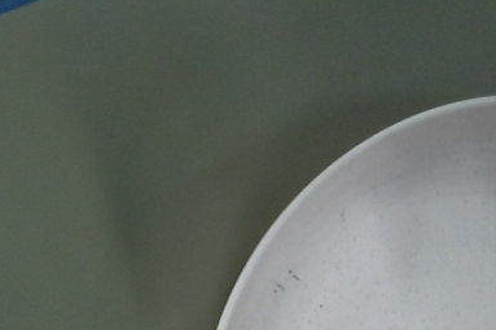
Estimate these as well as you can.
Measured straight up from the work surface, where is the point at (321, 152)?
0.000 m
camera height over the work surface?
0.215 m
